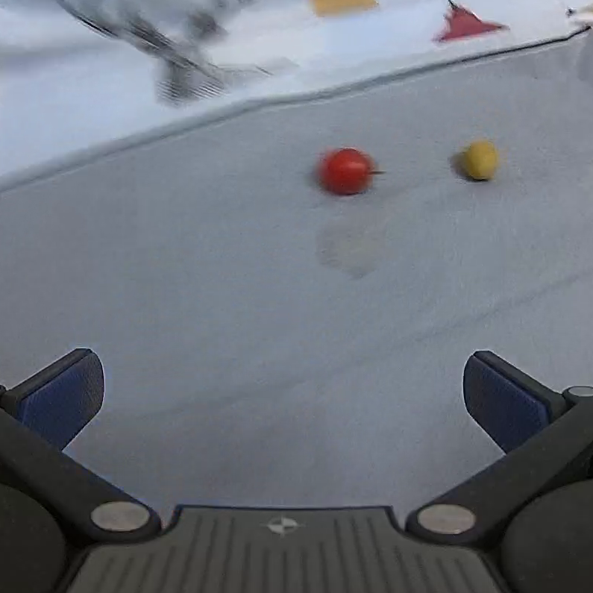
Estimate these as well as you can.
gripper aperture needed for the red cherry tomato at pixel (346,171)? (in metres)
It measures about 0.037 meters.
How much distance separates the camera from the red cherry tomato at pixel (346,171)? (in metres)
0.352 meters, roughly.
